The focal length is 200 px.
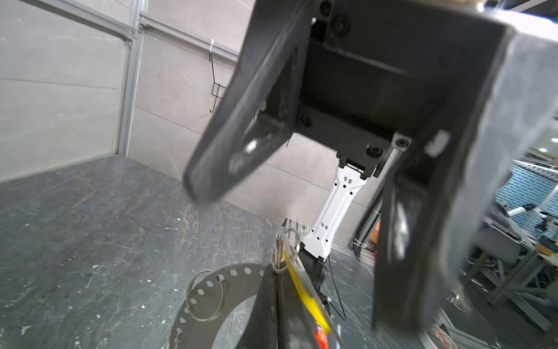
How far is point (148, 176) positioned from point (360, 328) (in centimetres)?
79.2

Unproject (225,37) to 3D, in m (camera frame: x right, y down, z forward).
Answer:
(-0.181, -0.405, 0.662)

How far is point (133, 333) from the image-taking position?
322mm

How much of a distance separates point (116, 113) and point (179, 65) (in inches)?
11.74

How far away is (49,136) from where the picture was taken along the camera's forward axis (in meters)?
0.558

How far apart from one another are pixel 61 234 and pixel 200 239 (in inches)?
11.10

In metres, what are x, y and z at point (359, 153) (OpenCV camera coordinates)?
(0.045, -0.006, 0.109)

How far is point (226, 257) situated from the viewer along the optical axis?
52.4cm

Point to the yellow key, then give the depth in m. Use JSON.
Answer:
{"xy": [304, 290], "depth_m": 0.077}

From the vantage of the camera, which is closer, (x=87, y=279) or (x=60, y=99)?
(x=87, y=279)

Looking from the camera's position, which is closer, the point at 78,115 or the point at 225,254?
the point at 225,254

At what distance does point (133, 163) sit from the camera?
2.451 feet

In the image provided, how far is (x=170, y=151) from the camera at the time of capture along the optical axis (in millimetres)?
800

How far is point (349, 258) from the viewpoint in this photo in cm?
72.0

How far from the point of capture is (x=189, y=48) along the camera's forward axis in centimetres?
68.4

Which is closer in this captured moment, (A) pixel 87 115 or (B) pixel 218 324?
(B) pixel 218 324

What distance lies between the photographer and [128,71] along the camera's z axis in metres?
0.705

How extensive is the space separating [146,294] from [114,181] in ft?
1.330
